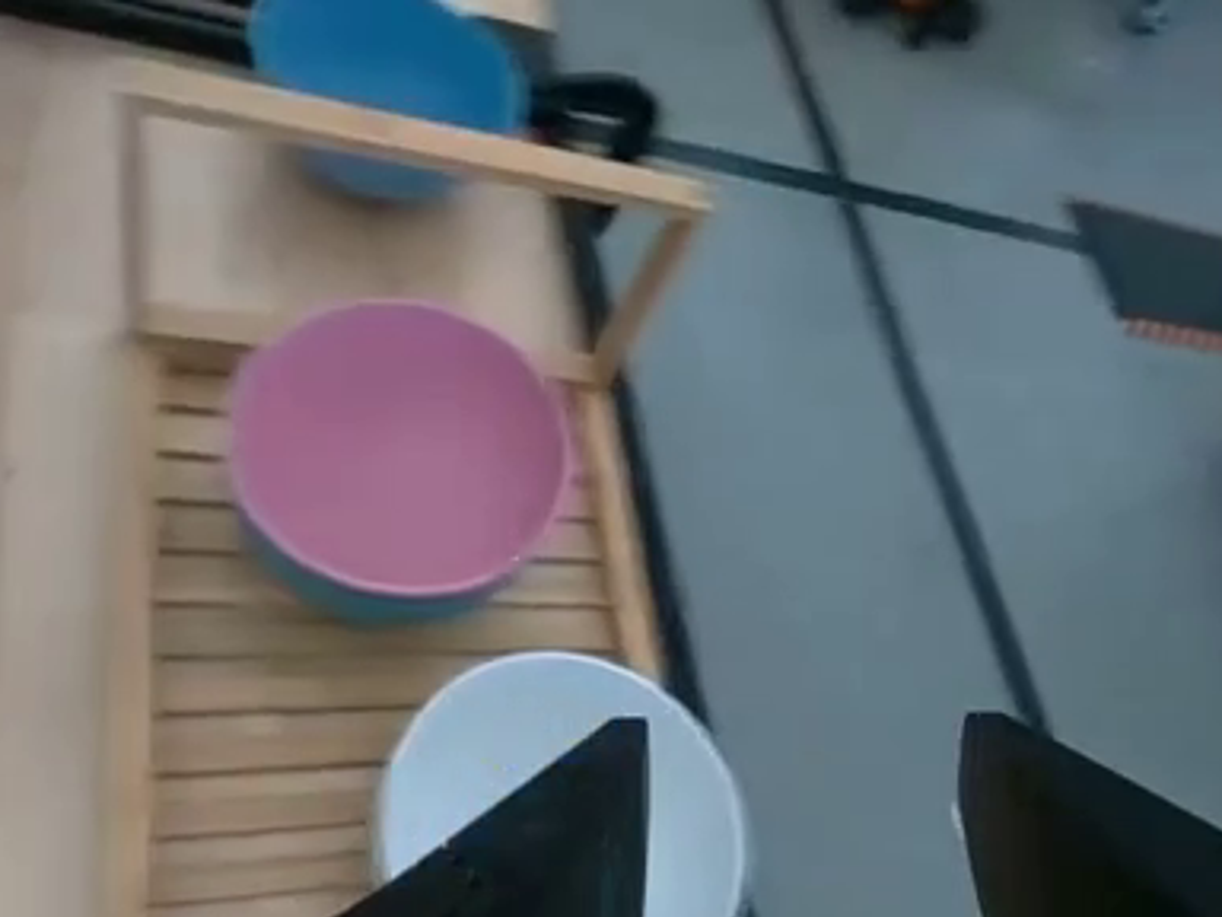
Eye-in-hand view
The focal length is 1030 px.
Operator: would the pink bowl at pixel (396, 412) be more than 3.5in across
(Y/N)
Robot: Y
Operator: Depth-wise, the pink bowl at pixel (396, 412) or the blue bowl at pixel (396, 58): which comes first?
Robot: The pink bowl
